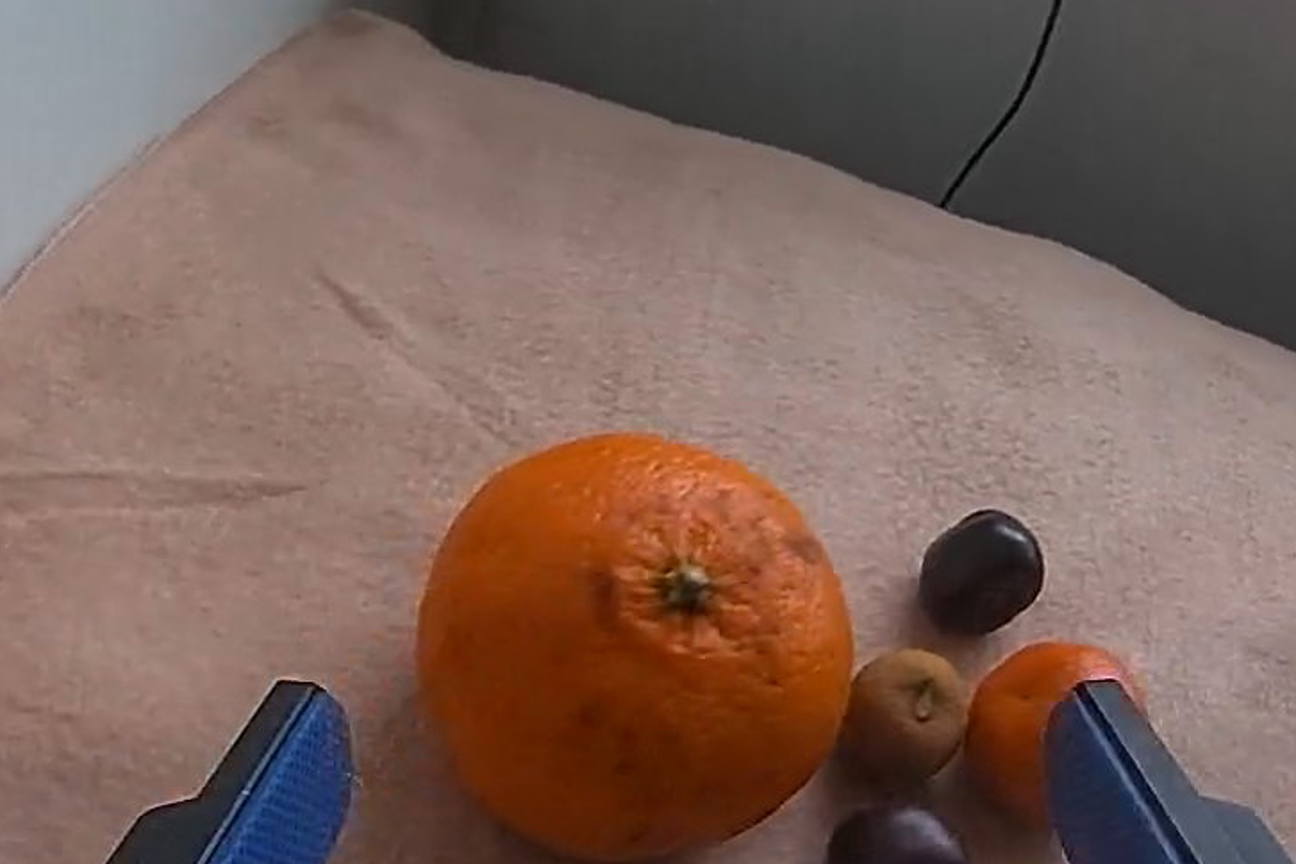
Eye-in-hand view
The distance separating the low grey ledge at (1079,4) and the peach towel at (543,325) is roughly 0.316 metres.
The distance separating the small brown fruit at (904,718) and the large orange at (636,647) is roughly 0.066 metres.
Side to side, the width of the large orange is about 0.070 metres.
